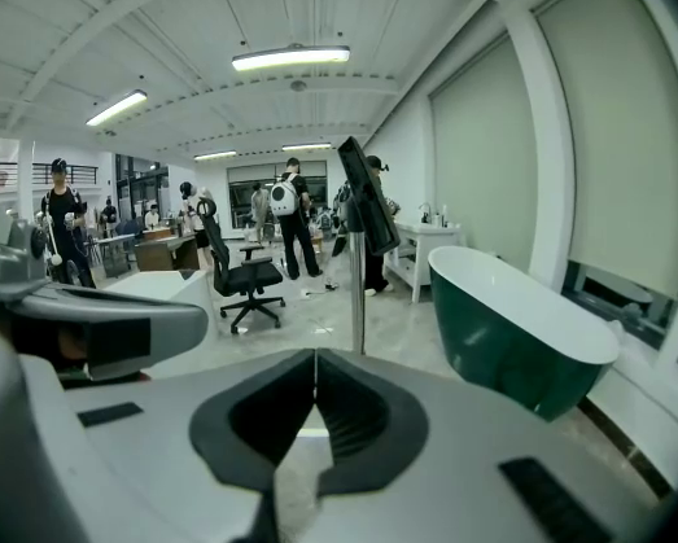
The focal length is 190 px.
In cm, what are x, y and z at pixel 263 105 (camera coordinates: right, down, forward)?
(-123.8, -283.0, 250.5)

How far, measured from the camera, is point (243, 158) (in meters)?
3.853

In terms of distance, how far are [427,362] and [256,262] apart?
141.9 cm

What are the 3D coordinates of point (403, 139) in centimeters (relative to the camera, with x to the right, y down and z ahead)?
(108.9, -208.4, 268.4)

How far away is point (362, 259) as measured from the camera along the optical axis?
417 millimetres

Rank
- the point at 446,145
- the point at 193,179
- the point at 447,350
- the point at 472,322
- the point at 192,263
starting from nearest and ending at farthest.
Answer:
the point at 472,322 → the point at 447,350 → the point at 446,145 → the point at 192,263 → the point at 193,179

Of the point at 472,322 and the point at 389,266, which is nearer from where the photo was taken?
the point at 472,322

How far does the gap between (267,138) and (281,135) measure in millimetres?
339

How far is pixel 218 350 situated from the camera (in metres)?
1.284

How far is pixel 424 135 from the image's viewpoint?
7.111 feet

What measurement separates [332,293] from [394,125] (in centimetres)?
308.3

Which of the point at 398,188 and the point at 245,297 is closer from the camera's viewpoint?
the point at 245,297

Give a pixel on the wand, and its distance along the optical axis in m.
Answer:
[358,285], 0.439 m

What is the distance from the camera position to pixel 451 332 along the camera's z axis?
113.1 cm

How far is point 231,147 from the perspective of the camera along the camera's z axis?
11.957 ft

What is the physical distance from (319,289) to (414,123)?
268.9 cm

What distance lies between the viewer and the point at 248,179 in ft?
13.260

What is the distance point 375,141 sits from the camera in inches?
154.08
